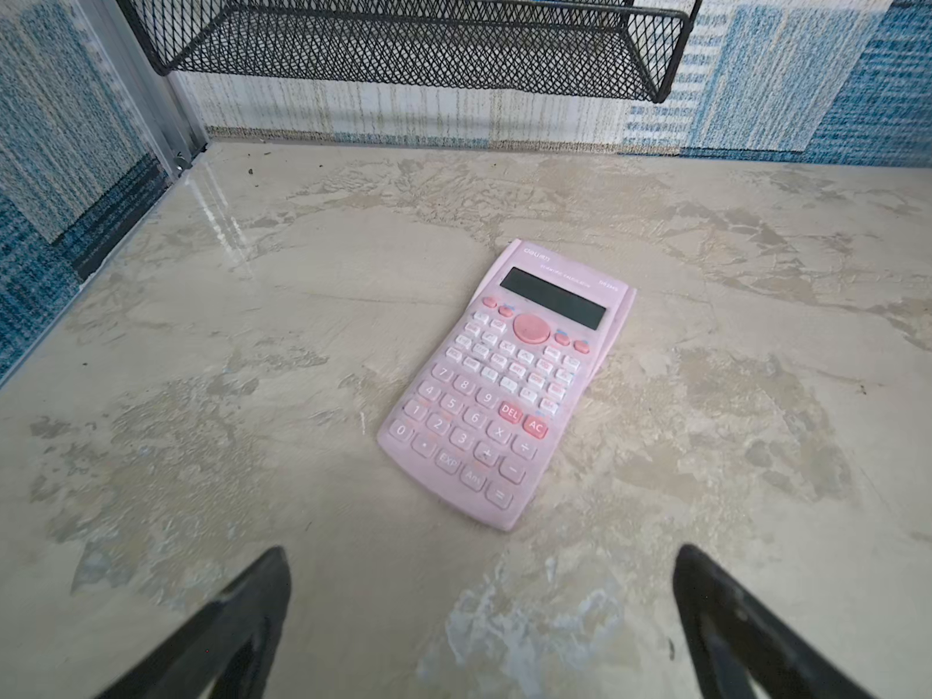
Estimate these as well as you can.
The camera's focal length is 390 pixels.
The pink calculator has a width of 7.5 cm.
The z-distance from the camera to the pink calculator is 18.0 cm.
